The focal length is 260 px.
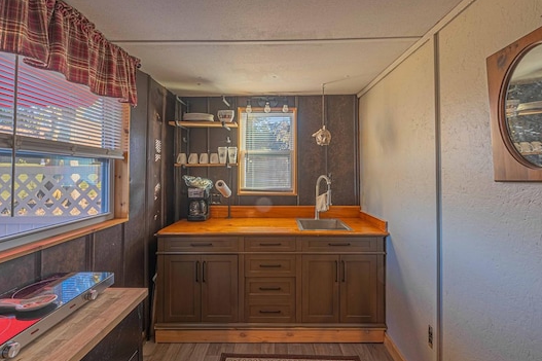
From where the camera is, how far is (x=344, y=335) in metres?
2.27

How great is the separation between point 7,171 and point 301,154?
2.45 meters

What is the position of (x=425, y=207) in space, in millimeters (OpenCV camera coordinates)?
(993, 174, 1707)

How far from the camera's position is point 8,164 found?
1.20 meters

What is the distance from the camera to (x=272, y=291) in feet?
7.51

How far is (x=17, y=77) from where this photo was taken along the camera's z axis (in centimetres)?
119

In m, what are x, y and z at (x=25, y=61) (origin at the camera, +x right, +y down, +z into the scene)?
(-1.10, -0.53, 1.18)

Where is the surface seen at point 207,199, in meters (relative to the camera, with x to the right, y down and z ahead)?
(-0.72, 0.21, 2.95)

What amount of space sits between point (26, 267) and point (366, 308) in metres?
2.35

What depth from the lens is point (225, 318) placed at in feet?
7.46

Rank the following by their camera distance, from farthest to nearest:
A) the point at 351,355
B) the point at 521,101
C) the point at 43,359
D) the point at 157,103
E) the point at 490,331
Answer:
the point at 157,103 > the point at 351,355 > the point at 490,331 > the point at 521,101 > the point at 43,359

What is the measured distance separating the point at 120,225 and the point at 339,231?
1769 millimetres

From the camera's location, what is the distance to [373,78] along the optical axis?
2491 millimetres

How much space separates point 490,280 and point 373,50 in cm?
159

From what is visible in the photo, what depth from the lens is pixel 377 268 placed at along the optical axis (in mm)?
2298

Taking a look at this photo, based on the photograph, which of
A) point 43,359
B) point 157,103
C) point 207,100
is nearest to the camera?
point 43,359

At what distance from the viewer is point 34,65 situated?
3.91 feet

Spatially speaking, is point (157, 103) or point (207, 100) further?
point (207, 100)

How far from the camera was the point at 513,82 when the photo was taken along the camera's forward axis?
1.03 m

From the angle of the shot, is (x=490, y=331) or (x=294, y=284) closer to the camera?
(x=490, y=331)

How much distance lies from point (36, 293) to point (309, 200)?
2.45m

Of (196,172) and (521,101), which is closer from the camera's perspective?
(521,101)

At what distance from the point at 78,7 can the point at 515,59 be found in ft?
6.64
